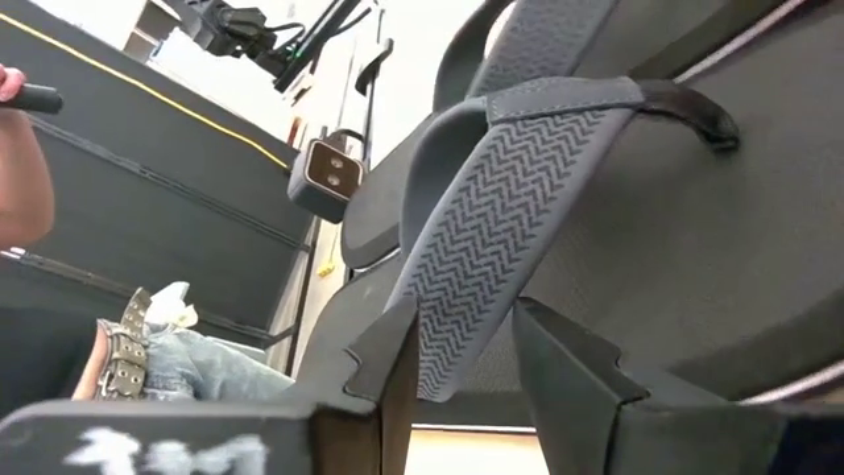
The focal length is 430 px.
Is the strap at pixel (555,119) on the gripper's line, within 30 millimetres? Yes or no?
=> no
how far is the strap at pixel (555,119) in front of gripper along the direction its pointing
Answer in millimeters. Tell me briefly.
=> 8 millimetres.
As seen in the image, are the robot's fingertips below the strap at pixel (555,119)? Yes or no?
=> Yes.
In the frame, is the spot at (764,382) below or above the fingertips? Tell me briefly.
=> In the frame, the spot at (764,382) is below the fingertips.
